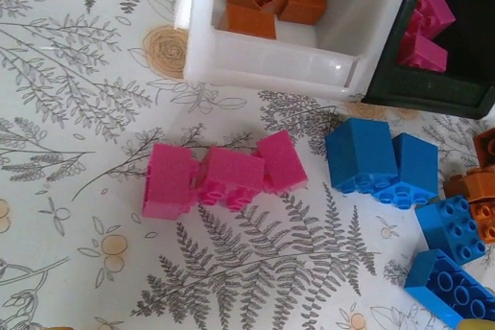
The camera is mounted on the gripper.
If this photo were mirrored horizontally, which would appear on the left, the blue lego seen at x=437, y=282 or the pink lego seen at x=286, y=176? The blue lego.
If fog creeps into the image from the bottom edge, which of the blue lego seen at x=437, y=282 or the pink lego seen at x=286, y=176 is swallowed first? The blue lego.
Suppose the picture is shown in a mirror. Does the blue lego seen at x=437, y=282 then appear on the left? Yes.
